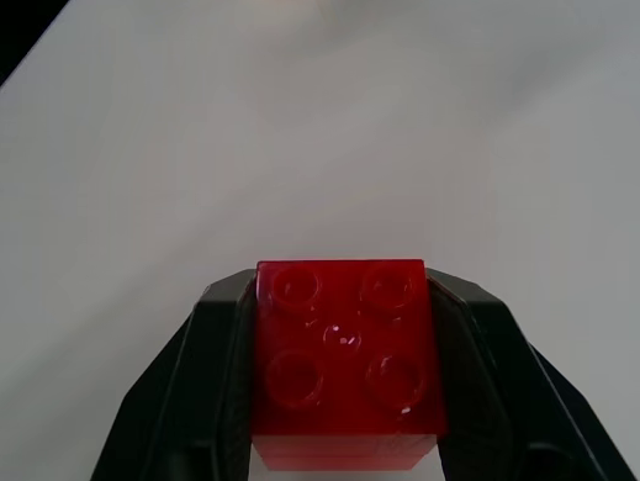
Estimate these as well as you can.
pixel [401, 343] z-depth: 8.2 cm
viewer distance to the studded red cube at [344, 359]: 8.0 cm
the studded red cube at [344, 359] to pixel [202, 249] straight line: 9.1 cm
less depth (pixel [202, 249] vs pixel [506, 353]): Pixel [506, 353]
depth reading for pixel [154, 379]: 6.4 cm
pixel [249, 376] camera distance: 7.5 cm
